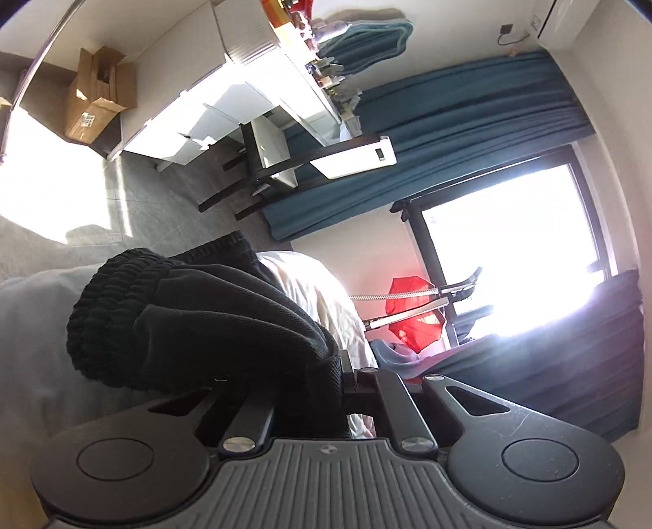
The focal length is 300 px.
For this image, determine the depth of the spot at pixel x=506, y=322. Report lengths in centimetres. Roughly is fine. 174
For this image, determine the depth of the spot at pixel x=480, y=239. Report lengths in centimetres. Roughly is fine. 193
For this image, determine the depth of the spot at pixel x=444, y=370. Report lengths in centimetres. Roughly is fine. 169
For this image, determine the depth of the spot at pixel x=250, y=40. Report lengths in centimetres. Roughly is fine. 74
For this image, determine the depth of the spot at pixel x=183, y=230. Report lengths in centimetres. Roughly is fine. 131
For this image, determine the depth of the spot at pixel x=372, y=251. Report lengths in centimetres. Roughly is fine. 197
